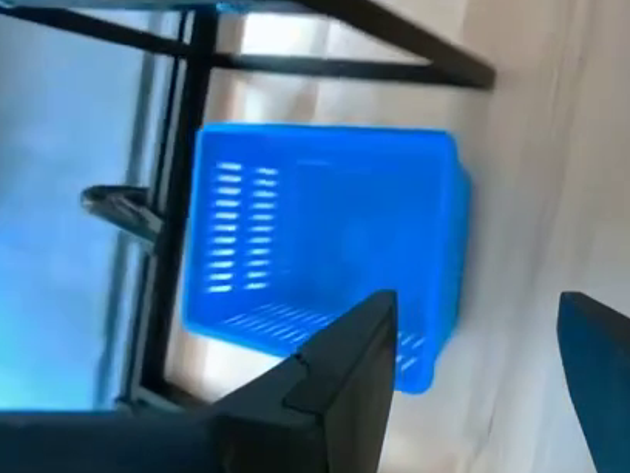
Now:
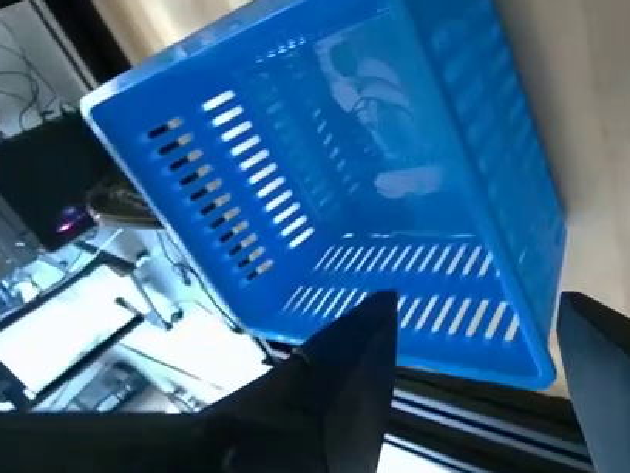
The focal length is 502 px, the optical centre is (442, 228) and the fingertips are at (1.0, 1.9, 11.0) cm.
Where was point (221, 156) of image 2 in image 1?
[247, 204]
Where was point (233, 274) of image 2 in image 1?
[204, 278]
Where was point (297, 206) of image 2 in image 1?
[268, 262]
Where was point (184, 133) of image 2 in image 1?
[241, 176]
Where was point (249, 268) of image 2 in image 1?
[215, 281]
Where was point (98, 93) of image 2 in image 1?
[211, 126]
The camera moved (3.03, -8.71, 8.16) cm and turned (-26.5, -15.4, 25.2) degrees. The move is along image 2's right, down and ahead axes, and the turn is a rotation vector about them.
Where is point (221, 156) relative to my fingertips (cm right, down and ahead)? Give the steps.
In image 1: (247, 204)
Lens distortion: small
With the camera's turn undone = (247, 204) rotated by (26.5, 15.4, -25.2) degrees = (334, 29)
Disparity in y = 29 - 156 = -127 px
Pixels from centre = 29 - 228 = -199 px
Depth = (focal length · move down - pixels from centre · move ahead) / disparity = (502 · (-8.71) - (-199) · 8.16) / (-127) = (-4372.42 - (-1623.84)) / (-127) = -2748.58 / (-127) = 21.6 cm
Right of the camera = (x - centre x) · depth / focal length = (221 - 442) · 21.6 / 502 = -9.5 cm
Down from the camera = (y - centre y) · depth / focal length = (156 - 228) · 21.6 / 502 = -3.1 cm
From the fingertips = (right, down, depth) - fingertips = (-9.5, -3.1, 21.6) - (1.0, 1.9, 11.0) = (-10.5, -5.0, 10.6) cm
Would closing now pinch that exact spot? no
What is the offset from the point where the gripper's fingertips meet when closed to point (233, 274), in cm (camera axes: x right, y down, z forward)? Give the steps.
In image 1: (204, 278)
Lens distortion: small
With the camera's turn undone = (204, 278) rotated by (26.5, 15.4, -25.2) degrees = (339, 115)
Disparity in y = 115 - 274 = -159 px
Pixels from centre = 115 - 228 = -113 px
Depth = (focal length · move down - pixels from centre · move ahead) / disparity = (502 · (-8.71) - (-113) · 8.16) / (-159) = (-4372.42 - (-922.08)) / (-159) = -3450.34 / (-159) = 21.7 cm
Right of the camera = (x - centre x) · depth / focal length = (233 - 442) · 21.7 / 502 = -9.0 cm
Down from the camera = (y - centre y) · depth / focal length = (274 - 228) · 21.7 / 502 = 2.0 cm
From the fingertips = (right, down, depth) - fingertips = (-9.0, 2.0, 21.7) - (1.0, 1.9, 11.0) = (-10.0, 0.1, 10.7) cm
Would closing now pinch that exact spot? no
